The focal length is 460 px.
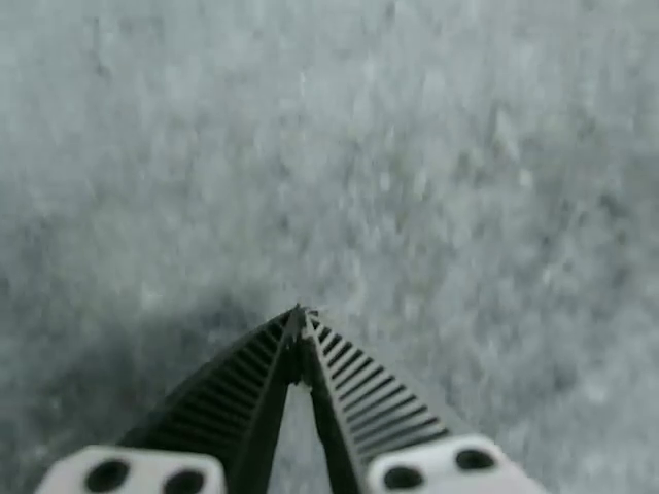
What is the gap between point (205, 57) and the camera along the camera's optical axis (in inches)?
9.09

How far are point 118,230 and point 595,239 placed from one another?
18.6cm

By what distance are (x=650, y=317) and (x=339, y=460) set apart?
0.432ft

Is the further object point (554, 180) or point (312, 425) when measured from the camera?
point (554, 180)

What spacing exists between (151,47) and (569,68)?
0.663 ft

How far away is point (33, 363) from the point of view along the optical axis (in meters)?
0.169

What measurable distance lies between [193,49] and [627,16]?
0.700 ft

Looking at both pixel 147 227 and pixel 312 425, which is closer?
pixel 312 425

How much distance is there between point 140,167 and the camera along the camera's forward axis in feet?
0.668

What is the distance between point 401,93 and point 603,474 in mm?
165

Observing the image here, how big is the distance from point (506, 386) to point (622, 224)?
7.8 cm

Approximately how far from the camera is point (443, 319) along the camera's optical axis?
165mm

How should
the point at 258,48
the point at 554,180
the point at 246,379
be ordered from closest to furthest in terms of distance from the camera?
the point at 246,379, the point at 554,180, the point at 258,48

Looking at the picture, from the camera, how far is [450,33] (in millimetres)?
226

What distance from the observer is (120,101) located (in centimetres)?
22.2

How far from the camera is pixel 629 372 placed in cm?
15.3

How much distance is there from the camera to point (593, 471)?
0.464 ft

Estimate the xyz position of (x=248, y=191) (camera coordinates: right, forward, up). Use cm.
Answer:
(-3.4, 19.4, 2.3)

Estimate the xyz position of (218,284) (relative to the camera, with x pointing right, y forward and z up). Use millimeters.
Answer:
(-42, 177, -14)

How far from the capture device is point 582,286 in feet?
0.545

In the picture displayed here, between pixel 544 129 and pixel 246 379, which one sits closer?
pixel 246 379

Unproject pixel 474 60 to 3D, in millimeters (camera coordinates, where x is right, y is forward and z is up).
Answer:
(67, 217, 87)

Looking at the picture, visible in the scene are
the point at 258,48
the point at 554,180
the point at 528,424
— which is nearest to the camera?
the point at 528,424
